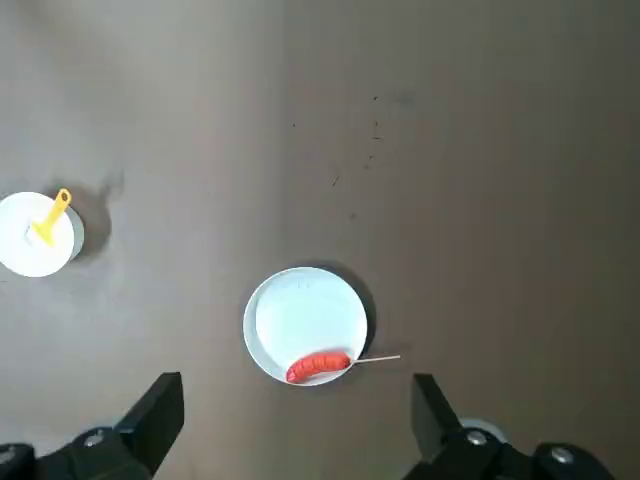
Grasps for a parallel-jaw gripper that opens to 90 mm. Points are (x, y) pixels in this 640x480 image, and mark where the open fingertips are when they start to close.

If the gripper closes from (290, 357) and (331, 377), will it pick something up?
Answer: No

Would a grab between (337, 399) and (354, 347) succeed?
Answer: No

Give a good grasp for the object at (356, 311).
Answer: [[305, 392], [312, 340]]

